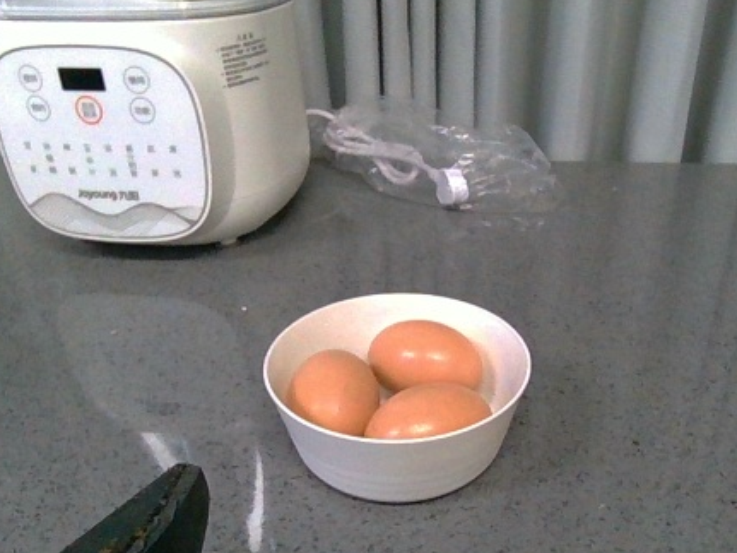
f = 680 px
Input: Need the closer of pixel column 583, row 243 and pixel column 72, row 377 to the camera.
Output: Pixel column 72, row 377 is closer.
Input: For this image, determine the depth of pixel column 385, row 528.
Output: It's 274 mm away.
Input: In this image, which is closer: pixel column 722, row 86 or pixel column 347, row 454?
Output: Pixel column 347, row 454 is the nearer one.
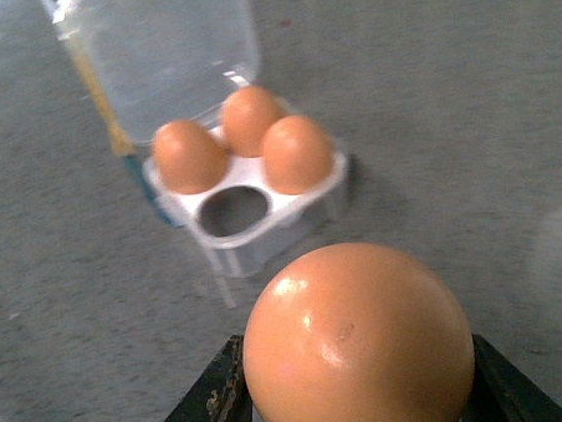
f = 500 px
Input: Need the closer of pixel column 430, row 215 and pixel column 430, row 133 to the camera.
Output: Pixel column 430, row 215 is closer.
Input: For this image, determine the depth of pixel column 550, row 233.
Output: It's 273 mm away.
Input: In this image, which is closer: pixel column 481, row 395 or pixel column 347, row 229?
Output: Pixel column 481, row 395 is the nearer one.
